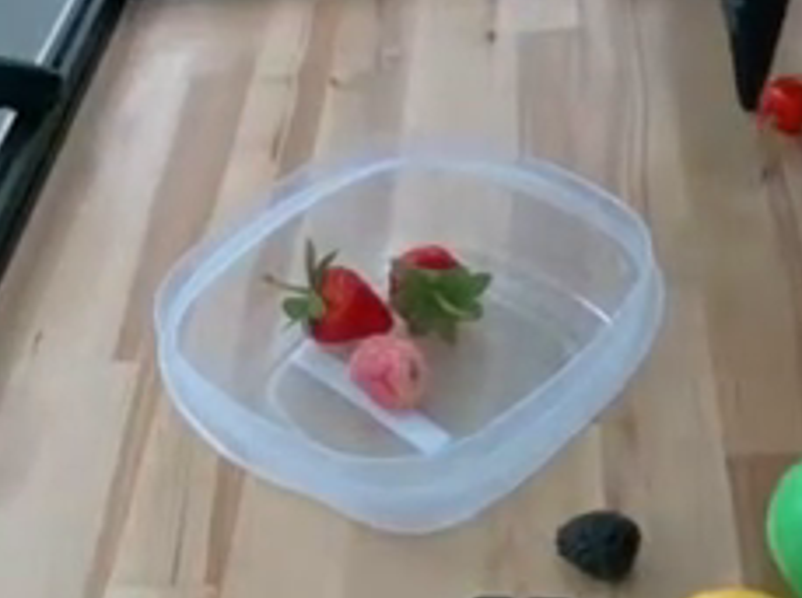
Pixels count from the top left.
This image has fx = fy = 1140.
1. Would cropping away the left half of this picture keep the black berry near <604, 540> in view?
Yes.
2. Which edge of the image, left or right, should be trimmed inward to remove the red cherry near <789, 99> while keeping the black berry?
Right.
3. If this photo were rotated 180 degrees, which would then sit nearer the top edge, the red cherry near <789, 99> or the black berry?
The black berry.
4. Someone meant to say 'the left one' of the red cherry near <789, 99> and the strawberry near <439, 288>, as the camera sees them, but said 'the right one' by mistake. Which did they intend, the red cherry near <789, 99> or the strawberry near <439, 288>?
The strawberry.
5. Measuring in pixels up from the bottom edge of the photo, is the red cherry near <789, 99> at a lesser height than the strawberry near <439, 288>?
No.
